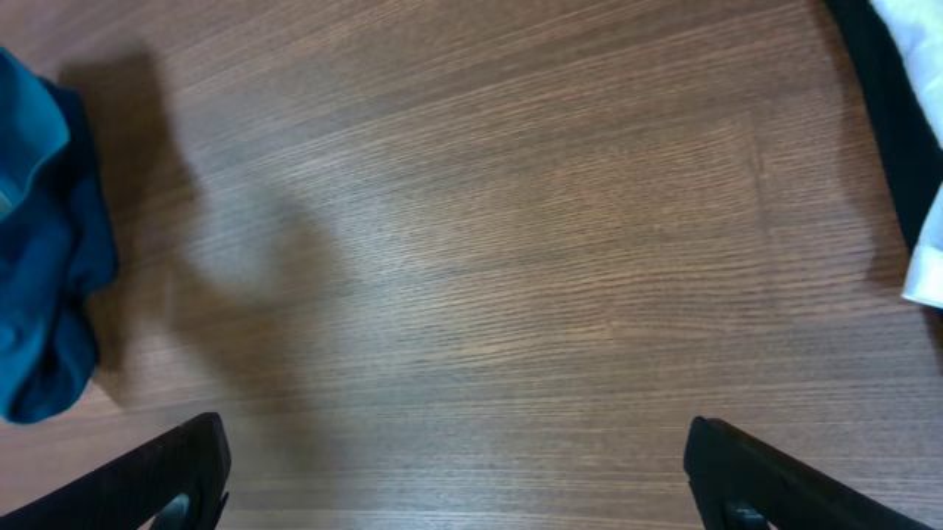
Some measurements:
(1) Give me the fingertip distance to the blue garment at 56,242. Use millimeters. Answer in a sentence.
Solution: The blue garment at 56,242 is located 338 mm from the end effector's fingertips.
